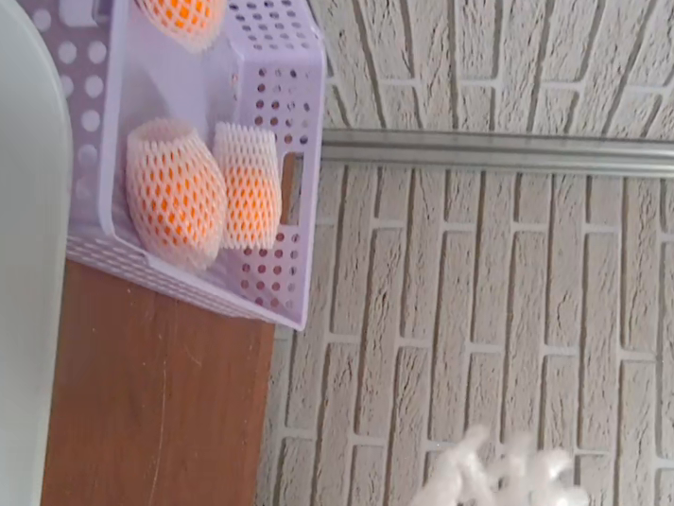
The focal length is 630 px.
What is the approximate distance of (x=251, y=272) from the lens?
24.12 inches

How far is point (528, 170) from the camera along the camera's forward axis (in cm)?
81.5

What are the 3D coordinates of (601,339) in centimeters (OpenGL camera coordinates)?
(32.1, -9.8, -73.1)

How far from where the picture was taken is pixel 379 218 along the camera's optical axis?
84.0 cm

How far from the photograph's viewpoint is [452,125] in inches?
32.36

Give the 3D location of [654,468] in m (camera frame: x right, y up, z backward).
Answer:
(0.369, -0.233, -0.672)

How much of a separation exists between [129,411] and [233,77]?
31.2 cm

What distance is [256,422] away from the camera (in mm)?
707

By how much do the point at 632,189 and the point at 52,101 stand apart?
68.3cm

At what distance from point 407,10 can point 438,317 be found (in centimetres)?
32.2

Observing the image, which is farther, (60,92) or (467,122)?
(467,122)

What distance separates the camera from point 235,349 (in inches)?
25.53

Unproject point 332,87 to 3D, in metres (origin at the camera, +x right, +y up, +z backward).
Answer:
(0.000, 0.173, -0.791)

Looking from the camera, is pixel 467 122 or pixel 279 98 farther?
pixel 467 122

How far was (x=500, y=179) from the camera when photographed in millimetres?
821

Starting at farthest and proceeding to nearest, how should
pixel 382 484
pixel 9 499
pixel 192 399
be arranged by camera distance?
pixel 382 484
pixel 192 399
pixel 9 499

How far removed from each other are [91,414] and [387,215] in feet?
1.613

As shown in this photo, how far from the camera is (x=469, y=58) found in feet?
2.296

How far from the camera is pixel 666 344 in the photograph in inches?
28.01

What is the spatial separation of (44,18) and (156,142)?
124mm

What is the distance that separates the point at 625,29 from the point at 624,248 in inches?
9.84

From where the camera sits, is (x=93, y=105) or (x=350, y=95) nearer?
(x=93, y=105)

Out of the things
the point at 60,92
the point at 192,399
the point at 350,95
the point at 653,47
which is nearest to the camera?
the point at 60,92
